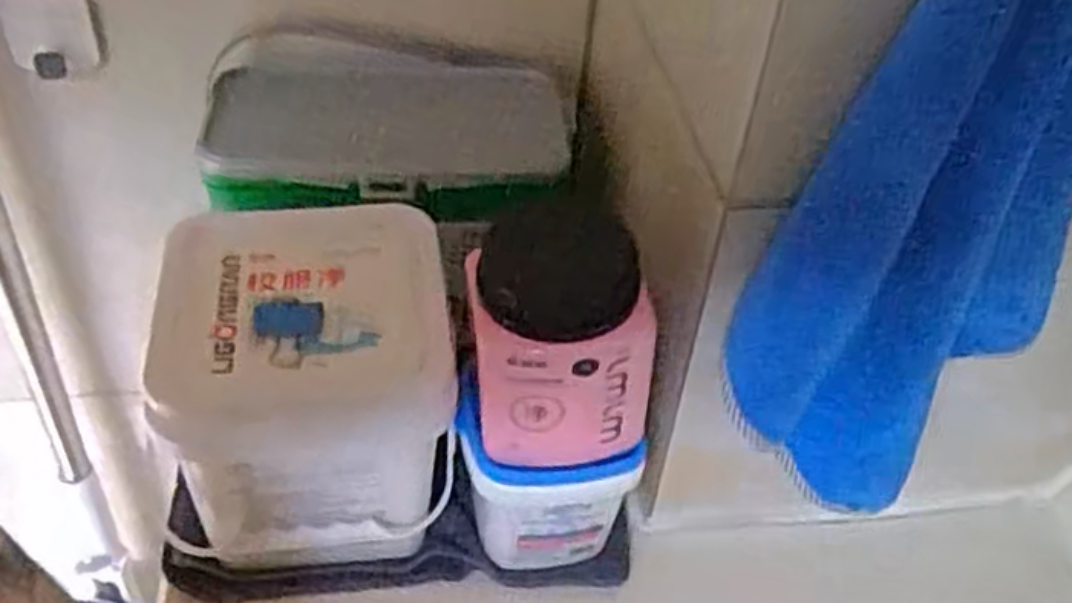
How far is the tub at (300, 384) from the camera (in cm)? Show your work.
Endpoints: (296, 209), (296, 567)
Physical size ≈ 20.2 cm
Size in the image = 567 − 209 = 358 px
Focal length ≈ 1010 px
Depth = focal length × physical size ÷ size in the image = 1010 × 20.2 ÷ 358 = 57.0 cm
